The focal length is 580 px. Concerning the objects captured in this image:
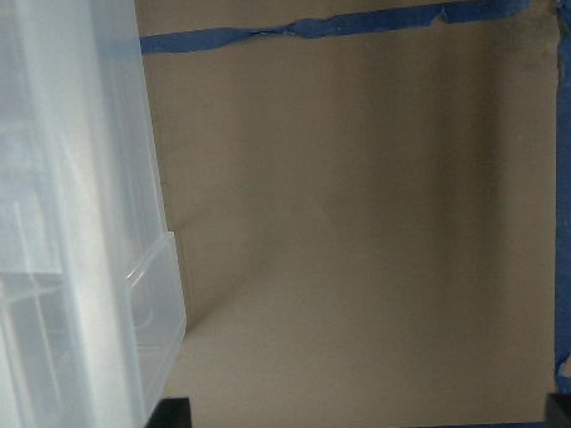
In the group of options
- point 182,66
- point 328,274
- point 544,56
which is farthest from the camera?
point 328,274

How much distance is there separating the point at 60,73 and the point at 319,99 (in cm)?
12.7

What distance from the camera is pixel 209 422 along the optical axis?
375 mm

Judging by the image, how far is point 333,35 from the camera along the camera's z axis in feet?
0.962

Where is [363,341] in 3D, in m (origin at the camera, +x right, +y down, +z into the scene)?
(0.046, 0.075, 0.343)

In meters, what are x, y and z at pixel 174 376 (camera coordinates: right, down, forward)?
(-0.068, 0.100, 0.367)

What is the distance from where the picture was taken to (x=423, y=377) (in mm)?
345

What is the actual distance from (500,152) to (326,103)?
9.5cm

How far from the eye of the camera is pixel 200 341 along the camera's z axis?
358 millimetres

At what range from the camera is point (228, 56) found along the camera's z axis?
11.97 inches

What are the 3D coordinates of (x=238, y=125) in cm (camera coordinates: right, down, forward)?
(-2.5, -4.8, 31.4)

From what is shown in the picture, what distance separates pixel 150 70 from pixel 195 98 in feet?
0.091

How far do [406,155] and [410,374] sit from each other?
0.437 ft

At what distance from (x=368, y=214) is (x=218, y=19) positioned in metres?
0.130

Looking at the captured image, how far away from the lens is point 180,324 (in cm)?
35.0

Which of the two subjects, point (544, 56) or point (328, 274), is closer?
point (544, 56)

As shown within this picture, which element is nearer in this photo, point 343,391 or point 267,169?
point 267,169

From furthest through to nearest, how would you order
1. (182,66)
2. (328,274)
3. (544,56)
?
1. (328,274)
2. (182,66)
3. (544,56)

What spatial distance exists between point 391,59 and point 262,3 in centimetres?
7.1

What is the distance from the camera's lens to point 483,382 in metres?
0.341

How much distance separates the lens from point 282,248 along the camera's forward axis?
0.332m

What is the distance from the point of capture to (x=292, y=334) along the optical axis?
0.348 meters

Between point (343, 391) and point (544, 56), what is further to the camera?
point (343, 391)
